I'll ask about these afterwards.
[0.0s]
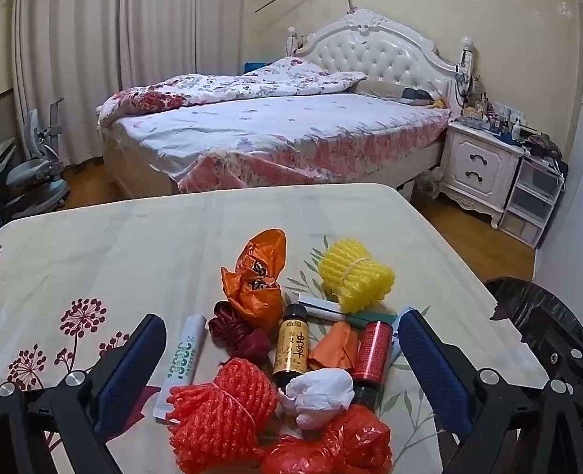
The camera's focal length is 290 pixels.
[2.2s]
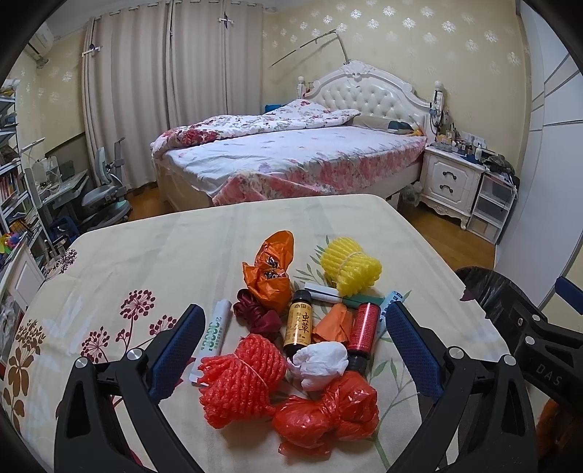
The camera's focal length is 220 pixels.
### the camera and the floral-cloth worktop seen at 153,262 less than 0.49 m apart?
yes

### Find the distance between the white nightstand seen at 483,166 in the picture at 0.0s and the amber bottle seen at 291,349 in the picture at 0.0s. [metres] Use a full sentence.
The straight-line distance between the white nightstand seen at 483,166 in the picture at 0.0s and the amber bottle seen at 291,349 in the picture at 0.0s is 1.849 m.

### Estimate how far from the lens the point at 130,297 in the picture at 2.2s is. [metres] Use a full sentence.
The point at 130,297 in the picture at 2.2s lies at roughly 0.241 m from the camera.

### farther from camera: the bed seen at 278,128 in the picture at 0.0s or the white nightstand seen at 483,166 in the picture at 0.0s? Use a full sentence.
Between the bed seen at 278,128 in the picture at 0.0s and the white nightstand seen at 483,166 in the picture at 0.0s, the greater distance from the camera belongs to the white nightstand.

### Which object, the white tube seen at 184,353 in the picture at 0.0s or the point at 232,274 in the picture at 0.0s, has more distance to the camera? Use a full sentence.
Between the white tube seen at 184,353 in the picture at 0.0s and the point at 232,274 in the picture at 0.0s, the greater distance from the camera belongs to the point at 232,274 in the picture at 0.0s.

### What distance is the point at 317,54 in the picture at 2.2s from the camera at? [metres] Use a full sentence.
Looking through the camera, the point at 317,54 in the picture at 2.2s is about 2.120 m away.

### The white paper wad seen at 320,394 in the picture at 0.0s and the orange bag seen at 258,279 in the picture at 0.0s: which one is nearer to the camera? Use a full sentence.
Out of the white paper wad seen at 320,394 in the picture at 0.0s and the orange bag seen at 258,279 in the picture at 0.0s, closest to the camera is the white paper wad.

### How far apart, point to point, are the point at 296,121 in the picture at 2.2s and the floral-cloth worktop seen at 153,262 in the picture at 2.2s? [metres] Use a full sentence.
The floral-cloth worktop seen at 153,262 in the picture at 2.2s lies at a distance from the point at 296,121 in the picture at 2.2s of about 1.624 m.

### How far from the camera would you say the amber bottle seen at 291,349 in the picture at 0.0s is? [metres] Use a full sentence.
The distance from the camera to the amber bottle seen at 291,349 in the picture at 0.0s is 0.199 m.

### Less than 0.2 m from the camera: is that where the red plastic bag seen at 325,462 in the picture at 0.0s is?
yes

